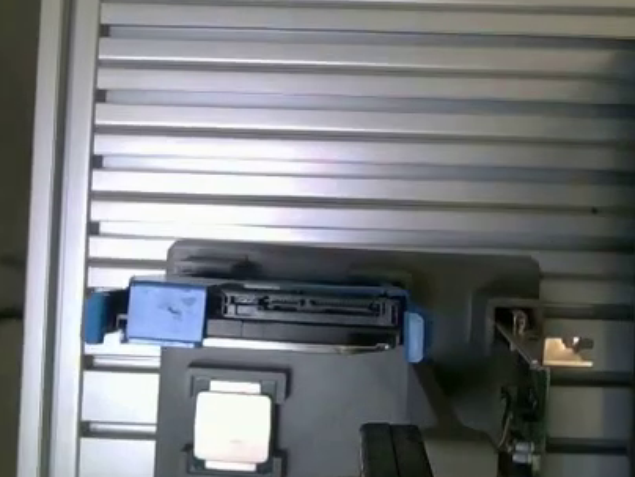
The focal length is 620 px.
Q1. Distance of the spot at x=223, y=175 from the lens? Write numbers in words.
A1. Thirty-seven centimetres.

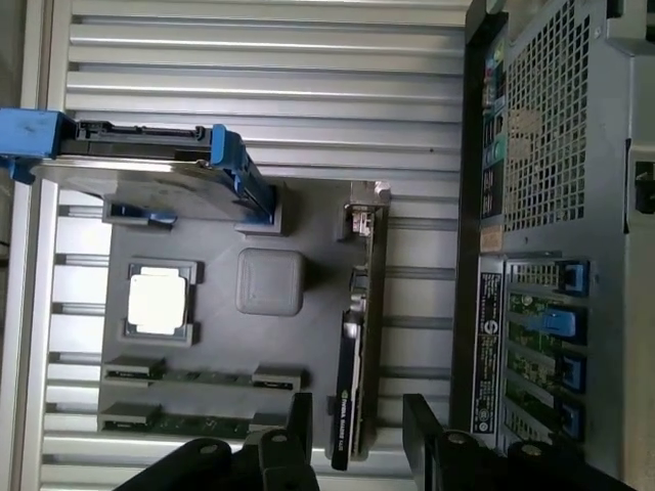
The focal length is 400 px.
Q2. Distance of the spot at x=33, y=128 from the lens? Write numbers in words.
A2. Sixteen centimetres.

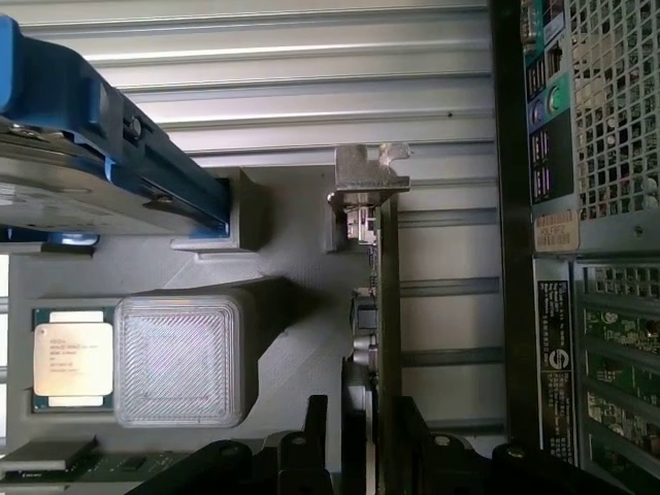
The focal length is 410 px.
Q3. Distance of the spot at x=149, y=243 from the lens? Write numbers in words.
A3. Twenty-three centimetres.

